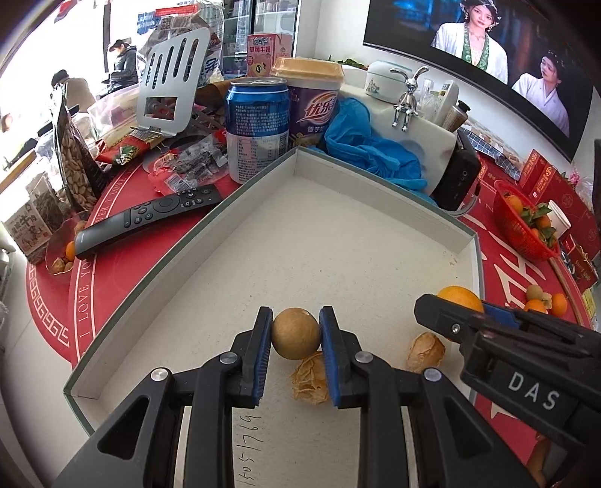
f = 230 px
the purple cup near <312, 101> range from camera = 0.198 meters
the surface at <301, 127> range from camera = 0.224 meters
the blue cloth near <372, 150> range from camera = 0.216 meters
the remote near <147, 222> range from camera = 0.174 meters
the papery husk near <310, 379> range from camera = 0.103 meters
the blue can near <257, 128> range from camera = 0.182 meters
